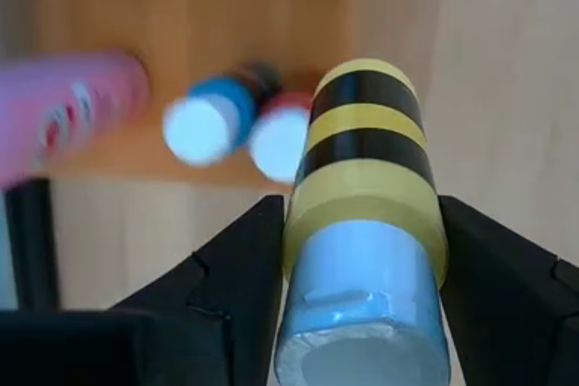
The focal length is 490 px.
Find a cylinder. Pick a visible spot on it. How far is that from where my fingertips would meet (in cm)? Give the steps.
Where the fingertips would meet: pixel (356, 217), depth ≈ 11.0 cm
Cylinder: pixel (361, 344), depth ≈ 6.6 cm
Forward = object depth − fingertip depth = 6.6 − 11.0 = -4.4 cm
Right of the fingertips ≈ -0.3 cm
Down from the fingertips ≈ 1.0 cm
Distance = √(forward² + right² + down²) = √((-4.4)² + (-0.3)² + 1.0²) = 4.5 cm
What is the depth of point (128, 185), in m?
0.32
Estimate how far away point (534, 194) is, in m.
0.29
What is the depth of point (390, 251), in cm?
7.6
